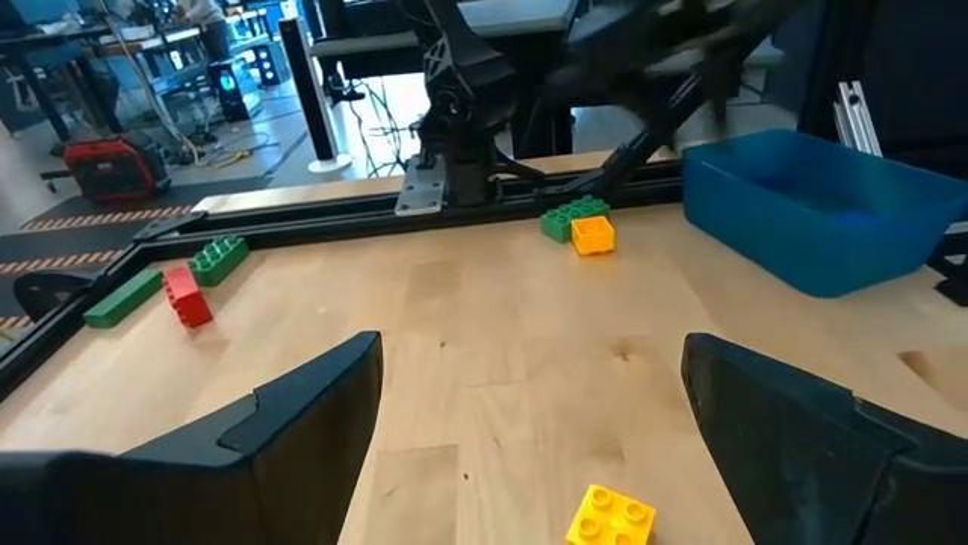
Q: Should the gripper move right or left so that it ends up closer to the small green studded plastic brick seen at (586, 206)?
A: right
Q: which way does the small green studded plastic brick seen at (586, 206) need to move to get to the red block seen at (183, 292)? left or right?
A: left
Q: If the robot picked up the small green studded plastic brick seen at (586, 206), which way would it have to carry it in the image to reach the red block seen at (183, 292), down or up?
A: down
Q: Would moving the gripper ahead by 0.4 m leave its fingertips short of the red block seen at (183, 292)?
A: no
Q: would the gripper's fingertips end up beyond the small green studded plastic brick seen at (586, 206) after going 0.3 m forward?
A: no
